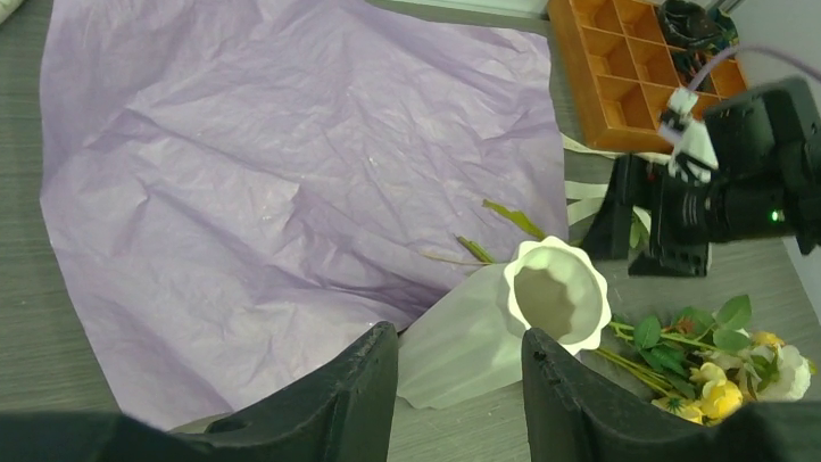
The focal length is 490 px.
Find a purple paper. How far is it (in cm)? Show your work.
Position in the image: (289, 132)
Opposite edges: (43, 212), (564, 212)
Span in pixels = 564 - 43 = 521 px
True span ≈ 50.7 cm
Depth = focal length × true span / span in pixels = 490 × 50.7 / 521 = 47.7 cm
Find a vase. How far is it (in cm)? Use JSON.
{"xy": [540, 291], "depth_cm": 31.2}
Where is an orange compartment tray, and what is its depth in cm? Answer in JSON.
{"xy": [623, 77], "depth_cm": 69.8}
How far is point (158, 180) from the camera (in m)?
0.42
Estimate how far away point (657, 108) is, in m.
0.76
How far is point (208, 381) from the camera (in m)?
0.39
